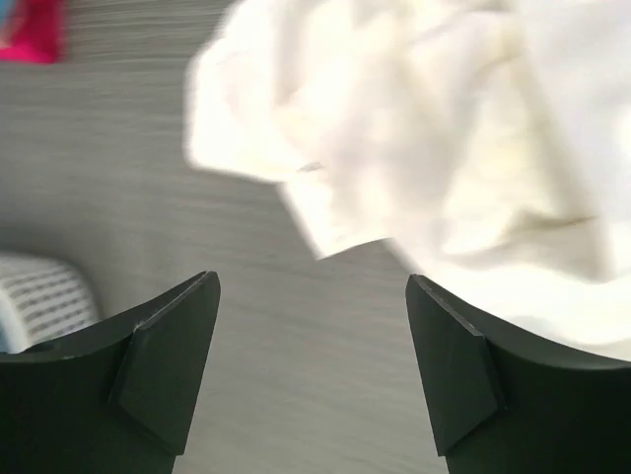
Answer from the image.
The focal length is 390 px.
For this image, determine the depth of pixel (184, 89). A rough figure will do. 0.29 m
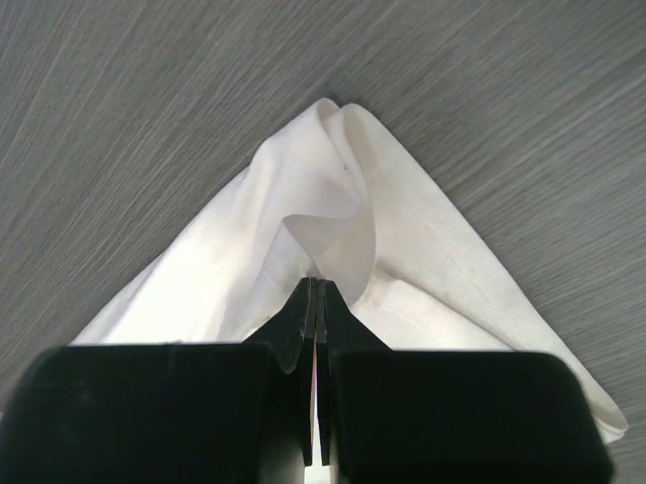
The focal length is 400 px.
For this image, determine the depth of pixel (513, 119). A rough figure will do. 0.17 m
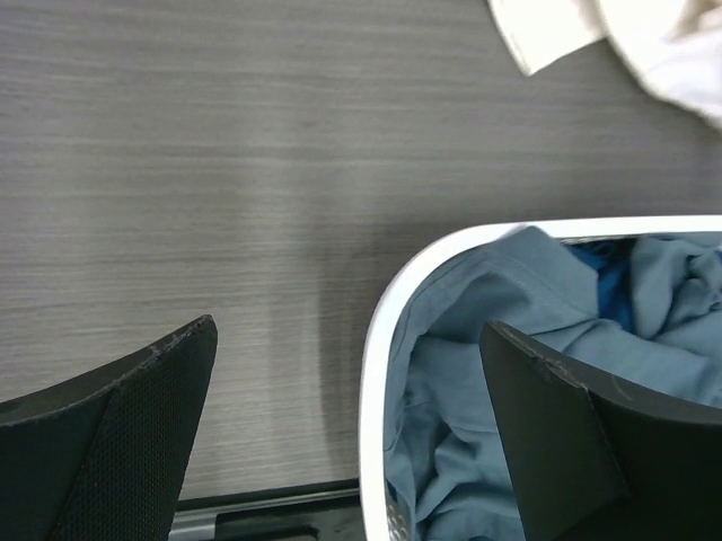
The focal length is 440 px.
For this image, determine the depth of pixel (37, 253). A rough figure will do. 0.26 m
